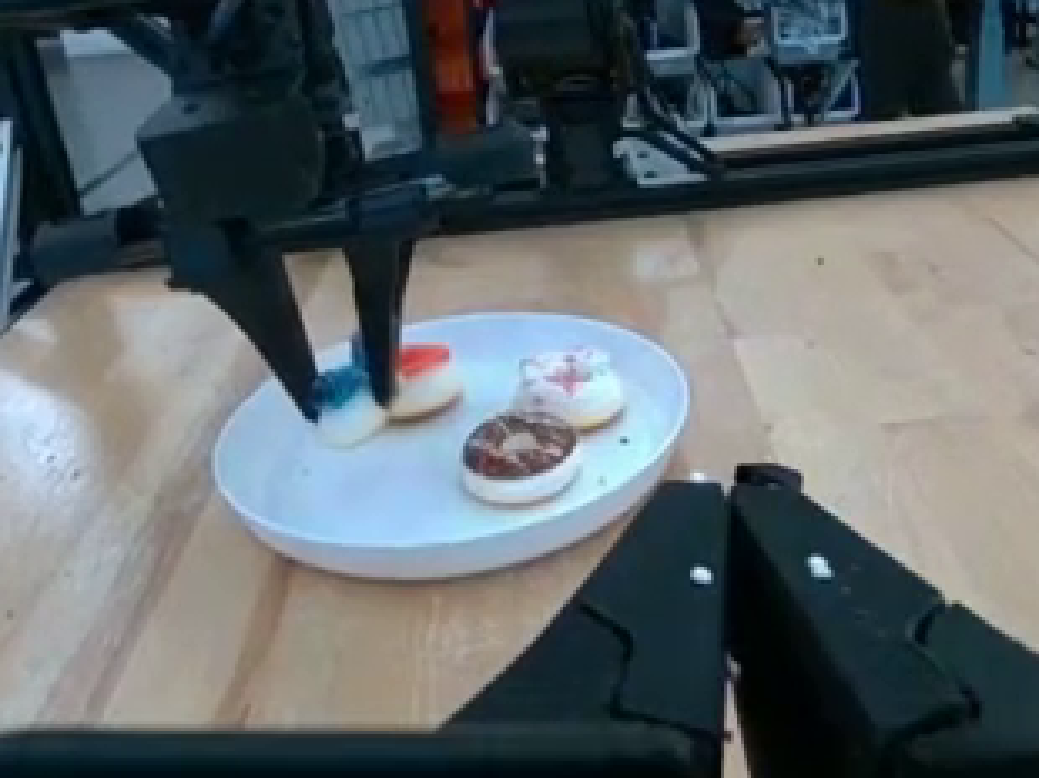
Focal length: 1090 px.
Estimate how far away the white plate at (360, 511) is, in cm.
43.3
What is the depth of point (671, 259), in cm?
66.6
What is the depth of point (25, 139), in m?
0.689
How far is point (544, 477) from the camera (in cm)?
41.2
